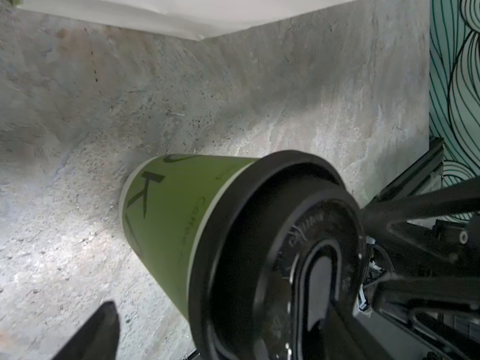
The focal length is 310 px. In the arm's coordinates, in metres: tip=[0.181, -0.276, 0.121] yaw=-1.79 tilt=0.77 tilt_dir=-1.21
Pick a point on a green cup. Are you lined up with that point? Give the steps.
Green cup: at (175, 187)
Spot straight below the gripper: (195, 298)
Error right in the picture ≈ 0.016 m (as if seen from straight overhead; perspective puts the point's pixel left of the landing spot)
Error up in the picture ≈ 0.027 m
Picture right, in the arm's axes = (cos(yaw), sin(yaw)) = (cos(-1.79), sin(-1.79)) = (-0.217, -0.976)
Picture up, in the arm's axes = (-sin(yaw), cos(yaw)) = (0.976, -0.217)
Move = error right · picture right + error up · picture up = 0.016 · (-0.217, -0.976) + 0.027 · (0.976, -0.217) = (0.023, -0.021) m
New position = tip + move = (0.181, -0.276) + (0.023, -0.021) = (0.204, -0.297) m
Distance to move = √(0.023² + (-0.021)²) = 0.031 m
Lined up (within 0.02 m)? 0.031 ≥ 0.02, so no
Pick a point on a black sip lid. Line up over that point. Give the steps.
Black sip lid: at (279, 261)
Spot straight below the gripper: (195, 298)
Error right in the picture ≈ 0.022 m
Error up in the picture ≈ 0.012 m
Picture right, in the arm's axes = (cos(yaw), sin(yaw)) = (cos(-1.79), sin(-1.79)) = (-0.217, -0.976)
Picture up, in the arm's axes = (-sin(yaw), cos(yaw)) = (0.976, -0.217)
Move = error right · picture right + error up · picture up = 0.022 · (-0.217, -0.976) + 0.012 · (0.976, -0.217) = (0.007, -0.024) m
New position = tip + move = (0.181, -0.276) + (0.007, -0.024) = (0.188, -0.300) m
Distance to move = √(0.007² + (-0.024)²) = 0.025 m
Already lined up (within 0.02 m)? 0.025 ≥ 0.02, so no
